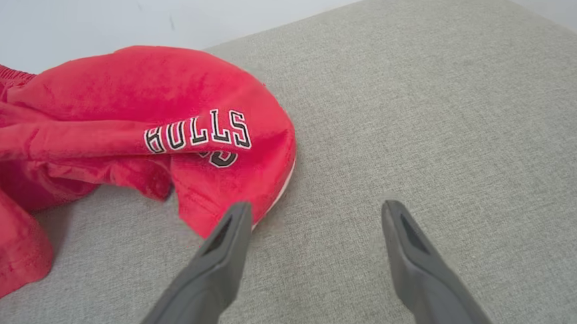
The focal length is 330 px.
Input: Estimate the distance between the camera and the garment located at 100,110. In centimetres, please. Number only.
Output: 22.6
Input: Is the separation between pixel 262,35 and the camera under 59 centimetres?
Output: Yes.
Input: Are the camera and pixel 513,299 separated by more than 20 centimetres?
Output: No.
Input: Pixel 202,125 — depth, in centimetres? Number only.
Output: 18.7
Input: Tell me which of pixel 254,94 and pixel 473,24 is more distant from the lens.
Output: pixel 473,24
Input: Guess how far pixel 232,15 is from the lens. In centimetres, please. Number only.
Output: 56.0
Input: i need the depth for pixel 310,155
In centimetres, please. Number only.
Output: 22.6
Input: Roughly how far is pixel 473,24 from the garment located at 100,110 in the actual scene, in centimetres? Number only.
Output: 33.2
